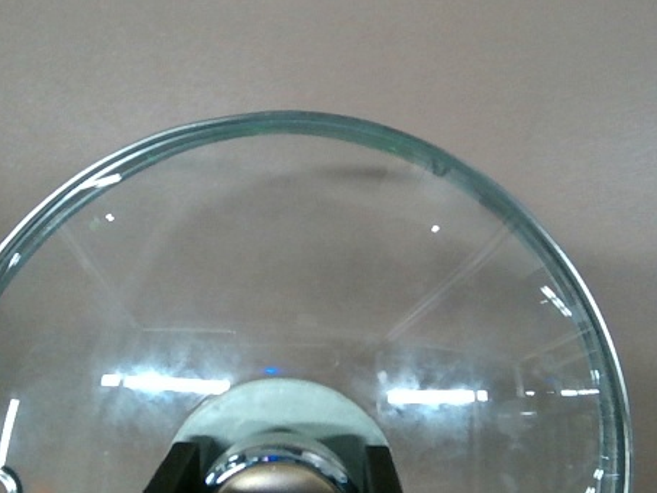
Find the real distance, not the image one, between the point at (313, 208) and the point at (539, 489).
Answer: ~161 millimetres
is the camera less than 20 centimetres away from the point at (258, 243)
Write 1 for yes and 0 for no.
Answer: 0
